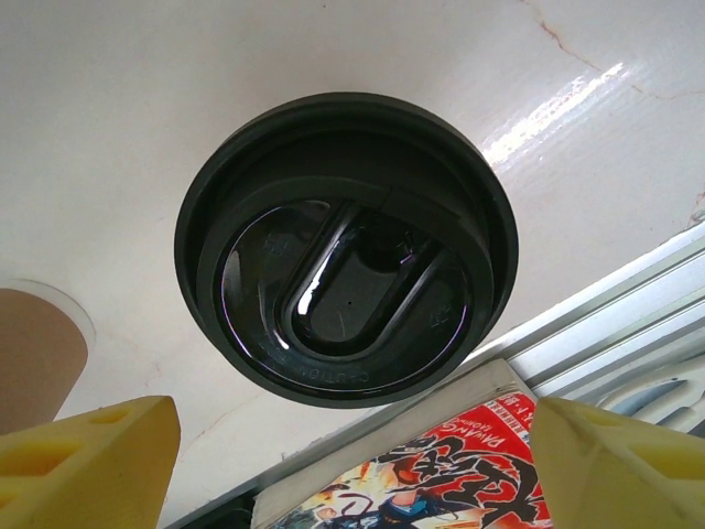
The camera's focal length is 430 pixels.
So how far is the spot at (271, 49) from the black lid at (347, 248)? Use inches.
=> 4.6
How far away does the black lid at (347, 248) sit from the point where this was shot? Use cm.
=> 9.4
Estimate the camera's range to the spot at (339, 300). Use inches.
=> 4.0
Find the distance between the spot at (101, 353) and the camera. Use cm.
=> 25.0
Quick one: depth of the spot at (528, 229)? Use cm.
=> 20.7
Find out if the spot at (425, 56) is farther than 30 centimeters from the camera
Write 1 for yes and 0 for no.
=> 0
